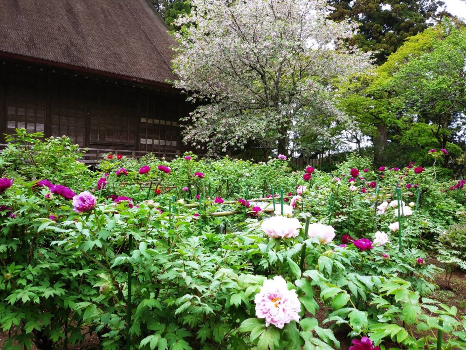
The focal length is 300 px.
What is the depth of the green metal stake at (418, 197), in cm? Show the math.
Opposite edges: (419, 187), (416, 210)
Real span ≈ 31.1 cm
Span in pixels = √((419 − 416)² + (210 − 187)²) = 23 px
Depth = focal length × real span ÷ span in pixels = 300 × 31.1 ÷ 23 = 405.7 cm
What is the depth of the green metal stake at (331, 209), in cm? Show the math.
Opposite edges: (332, 193), (329, 224)
Real span ≈ 29.0 cm
Span in pixels = √((332 − 329)² + (224 − 193)²) = 31 px
Depth = focal length × real span ÷ span in pixels = 300 × 29.0 ÷ 31 = 280.6 cm
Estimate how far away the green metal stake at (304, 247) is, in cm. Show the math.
Opposite edges: (308, 216), (301, 271)
Real span ≈ 25.0 cm
Span in pixels = √((308 − 301)² + (271 − 216)²) = 55 px
Depth = focal length × real span ÷ span in pixels = 300 × 25.0 ÷ 55 = 136.4 cm
